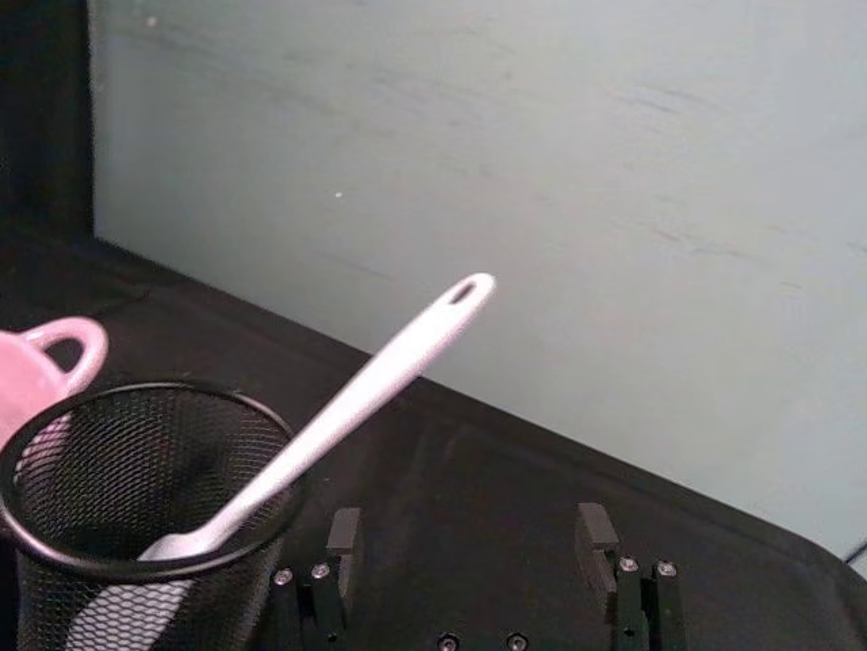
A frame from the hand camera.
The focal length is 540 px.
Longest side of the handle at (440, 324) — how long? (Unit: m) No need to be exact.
0.13m.

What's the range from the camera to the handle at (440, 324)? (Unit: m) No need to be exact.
0.17m.

